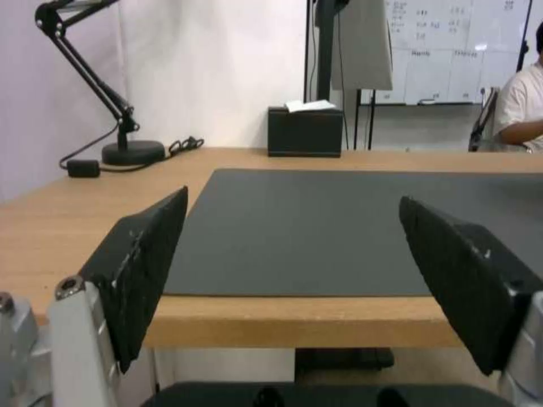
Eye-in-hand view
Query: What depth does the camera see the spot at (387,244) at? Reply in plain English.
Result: Measured from the camera, the spot at (387,244) is 346 mm away.
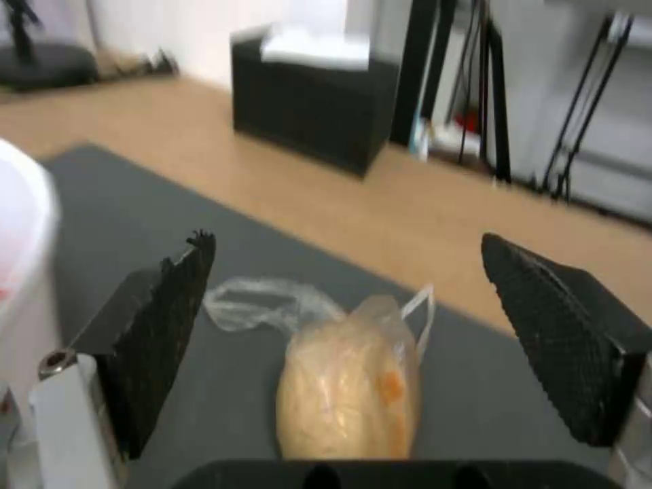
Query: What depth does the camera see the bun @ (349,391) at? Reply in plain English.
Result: Measured from the camera, the bun @ (349,391) is 155 mm away.
